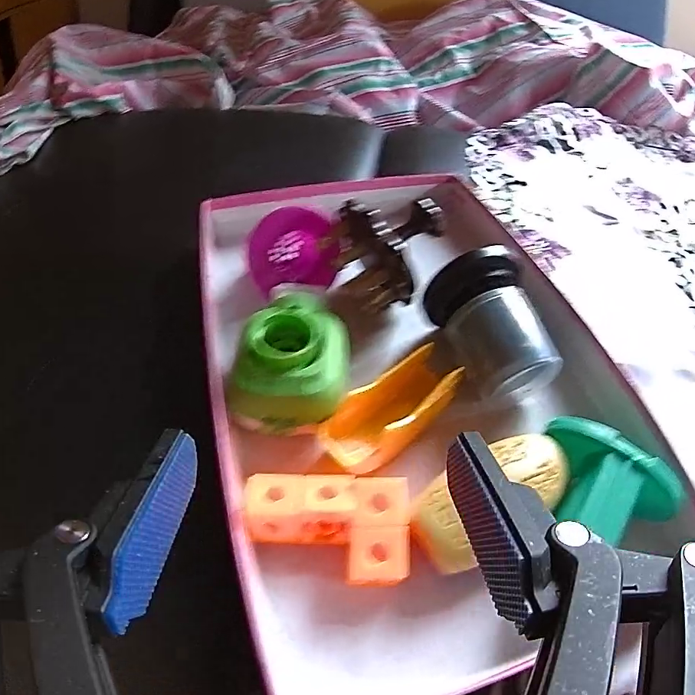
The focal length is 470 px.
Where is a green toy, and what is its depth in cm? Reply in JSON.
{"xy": [286, 380], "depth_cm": 19.0}
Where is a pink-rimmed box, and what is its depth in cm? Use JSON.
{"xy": [342, 654], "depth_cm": 13.9}
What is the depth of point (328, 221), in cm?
25.5
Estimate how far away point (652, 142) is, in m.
0.498
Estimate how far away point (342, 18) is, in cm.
68.5
